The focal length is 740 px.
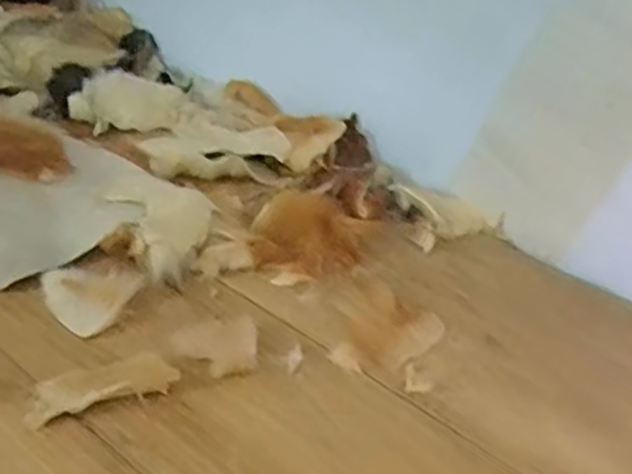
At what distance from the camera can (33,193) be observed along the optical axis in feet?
2.685

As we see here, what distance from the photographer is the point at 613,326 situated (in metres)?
0.824

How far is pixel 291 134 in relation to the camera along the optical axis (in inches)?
37.58

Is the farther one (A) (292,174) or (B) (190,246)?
(A) (292,174)

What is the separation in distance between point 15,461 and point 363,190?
501 mm

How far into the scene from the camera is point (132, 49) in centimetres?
120.9

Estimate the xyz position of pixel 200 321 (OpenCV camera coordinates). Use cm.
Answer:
(-11.0, 8.1, 70.3)

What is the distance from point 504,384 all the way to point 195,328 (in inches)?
11.55

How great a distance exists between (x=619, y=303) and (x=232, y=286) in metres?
0.454

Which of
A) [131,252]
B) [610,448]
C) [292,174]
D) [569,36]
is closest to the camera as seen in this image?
[610,448]

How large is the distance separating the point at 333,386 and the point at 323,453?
0.075m

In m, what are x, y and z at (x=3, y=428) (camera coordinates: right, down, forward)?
(-0.250, 0.153, 0.582)

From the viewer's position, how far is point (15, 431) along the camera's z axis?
579 mm

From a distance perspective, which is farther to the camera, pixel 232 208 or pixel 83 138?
pixel 83 138

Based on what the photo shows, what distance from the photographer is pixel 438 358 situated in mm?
712

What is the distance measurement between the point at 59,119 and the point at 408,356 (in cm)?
61.4

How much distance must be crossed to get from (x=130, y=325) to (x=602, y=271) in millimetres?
551

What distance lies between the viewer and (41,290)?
0.717 m

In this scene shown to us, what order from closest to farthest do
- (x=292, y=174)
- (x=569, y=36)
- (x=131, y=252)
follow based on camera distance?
1. (x=131, y=252)
2. (x=569, y=36)
3. (x=292, y=174)

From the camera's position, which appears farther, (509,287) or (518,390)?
(509,287)

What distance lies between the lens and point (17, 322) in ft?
2.246

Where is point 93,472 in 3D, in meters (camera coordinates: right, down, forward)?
(-0.171, 0.181, 0.563)

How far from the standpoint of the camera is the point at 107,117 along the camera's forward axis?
1.013 metres
